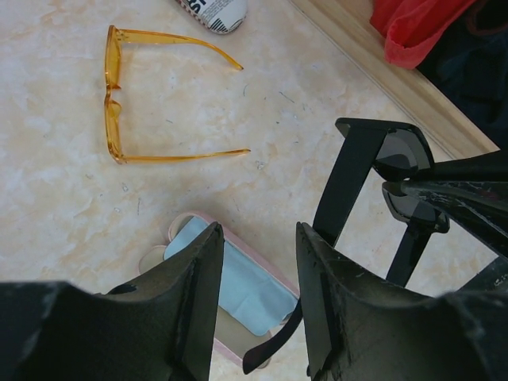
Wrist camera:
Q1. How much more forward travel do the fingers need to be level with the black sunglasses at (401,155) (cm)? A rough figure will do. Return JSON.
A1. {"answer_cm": 4}

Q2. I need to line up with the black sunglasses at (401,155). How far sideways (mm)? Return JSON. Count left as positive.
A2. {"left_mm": -76}

